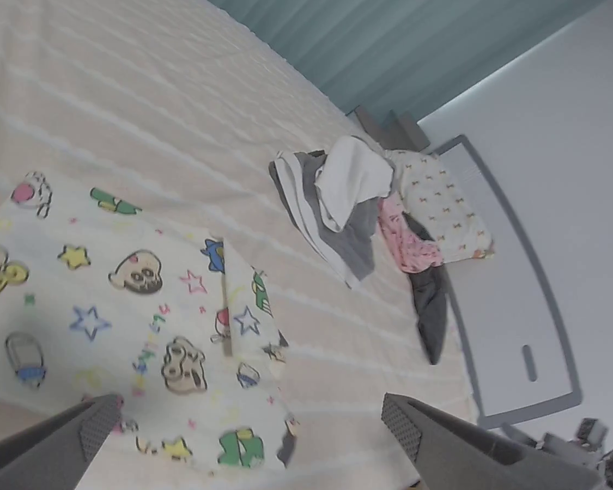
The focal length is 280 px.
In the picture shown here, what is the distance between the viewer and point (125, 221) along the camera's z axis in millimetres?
210

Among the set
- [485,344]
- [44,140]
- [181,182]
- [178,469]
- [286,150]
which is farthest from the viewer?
[485,344]

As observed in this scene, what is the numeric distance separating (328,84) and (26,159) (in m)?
1.62

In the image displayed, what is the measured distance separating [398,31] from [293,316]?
5.261ft

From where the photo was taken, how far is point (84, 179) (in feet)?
0.74

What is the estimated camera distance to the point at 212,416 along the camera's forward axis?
0.606 ft

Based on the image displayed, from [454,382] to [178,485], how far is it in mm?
994

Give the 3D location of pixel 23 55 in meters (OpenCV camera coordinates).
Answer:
(-0.339, -0.254, 0.202)

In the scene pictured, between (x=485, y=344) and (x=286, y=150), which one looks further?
(x=485, y=344)

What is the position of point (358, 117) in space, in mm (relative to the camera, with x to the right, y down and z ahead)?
(353, -813, 1748)

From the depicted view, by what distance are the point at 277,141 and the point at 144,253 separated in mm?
466

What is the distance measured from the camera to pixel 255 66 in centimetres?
76.1

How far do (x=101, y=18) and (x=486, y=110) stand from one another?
76.47 inches

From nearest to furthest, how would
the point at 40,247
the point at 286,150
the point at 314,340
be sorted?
1. the point at 40,247
2. the point at 314,340
3. the point at 286,150

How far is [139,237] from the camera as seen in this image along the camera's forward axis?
213 millimetres

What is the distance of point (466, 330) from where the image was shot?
1238 mm

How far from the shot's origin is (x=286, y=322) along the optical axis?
1.222ft

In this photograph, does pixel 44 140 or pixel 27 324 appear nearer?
pixel 27 324

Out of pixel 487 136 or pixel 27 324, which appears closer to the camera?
pixel 27 324

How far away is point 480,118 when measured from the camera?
1558mm

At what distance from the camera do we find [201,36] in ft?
1.97

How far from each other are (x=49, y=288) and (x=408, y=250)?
0.88 meters

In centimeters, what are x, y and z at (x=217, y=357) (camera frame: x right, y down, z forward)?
(-7.8, 10.3, 23.3)
